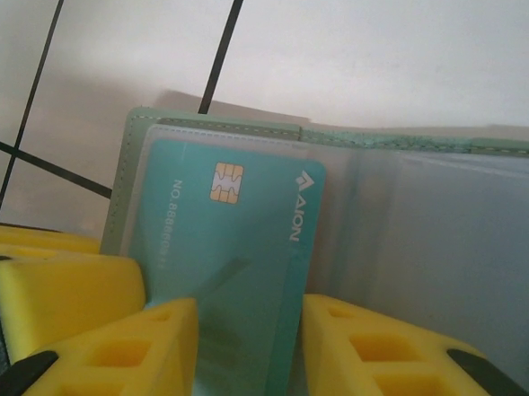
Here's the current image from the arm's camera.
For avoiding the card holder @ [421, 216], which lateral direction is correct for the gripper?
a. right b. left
b
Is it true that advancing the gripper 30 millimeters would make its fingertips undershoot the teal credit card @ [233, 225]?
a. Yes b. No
b
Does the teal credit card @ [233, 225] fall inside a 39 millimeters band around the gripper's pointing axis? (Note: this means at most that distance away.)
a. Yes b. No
a
